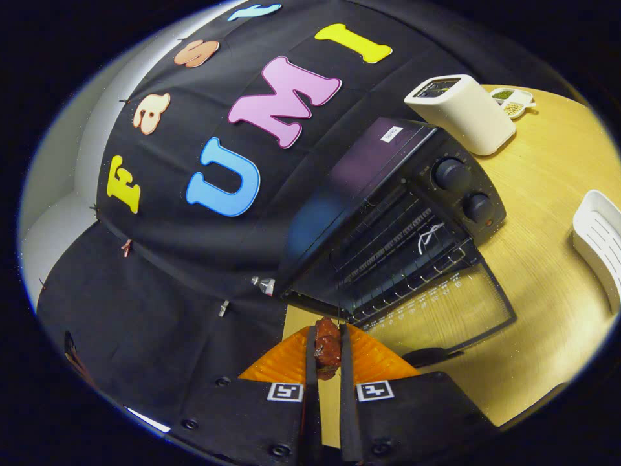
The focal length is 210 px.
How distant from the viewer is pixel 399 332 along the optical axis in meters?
0.277

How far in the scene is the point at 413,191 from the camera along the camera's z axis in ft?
0.621

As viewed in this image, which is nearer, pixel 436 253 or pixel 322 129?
pixel 436 253

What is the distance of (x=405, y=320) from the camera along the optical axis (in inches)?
11.08

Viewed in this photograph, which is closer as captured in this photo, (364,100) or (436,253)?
(436,253)

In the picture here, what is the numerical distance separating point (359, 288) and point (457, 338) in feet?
0.708

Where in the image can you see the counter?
(552, 259)

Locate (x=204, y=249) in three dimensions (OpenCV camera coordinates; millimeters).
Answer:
(-500, 84, 911)

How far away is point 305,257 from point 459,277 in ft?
0.710

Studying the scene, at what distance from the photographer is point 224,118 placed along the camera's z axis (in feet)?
2.098

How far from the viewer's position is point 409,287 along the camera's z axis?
10.80 inches

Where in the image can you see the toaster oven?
(396, 213)

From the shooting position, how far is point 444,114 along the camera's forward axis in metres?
0.246

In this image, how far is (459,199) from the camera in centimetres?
18.0

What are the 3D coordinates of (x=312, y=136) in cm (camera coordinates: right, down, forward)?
(0.2, -39.3, 67.8)

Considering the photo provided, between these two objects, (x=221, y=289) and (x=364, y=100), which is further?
(x=221, y=289)

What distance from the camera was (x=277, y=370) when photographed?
7.2cm

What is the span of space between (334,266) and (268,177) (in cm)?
53.0

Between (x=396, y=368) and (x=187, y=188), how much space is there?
983mm
